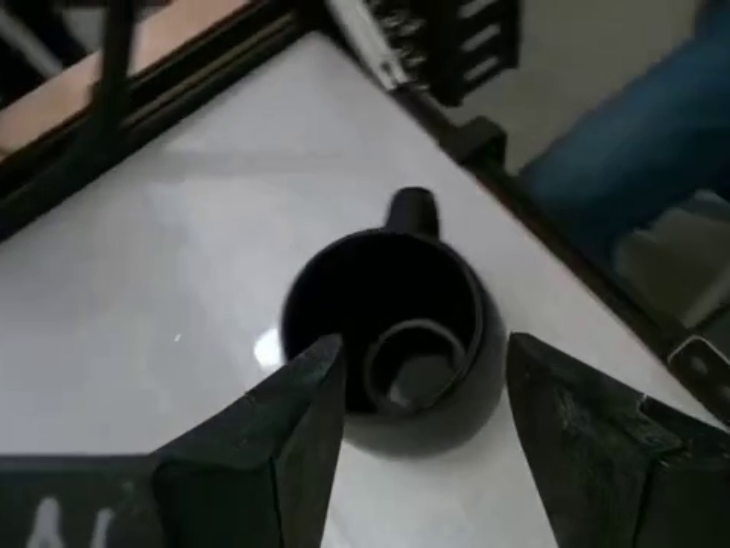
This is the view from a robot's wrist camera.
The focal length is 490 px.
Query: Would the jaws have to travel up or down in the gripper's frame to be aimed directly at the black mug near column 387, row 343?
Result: Down.
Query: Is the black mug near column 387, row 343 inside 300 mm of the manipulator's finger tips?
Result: Yes.
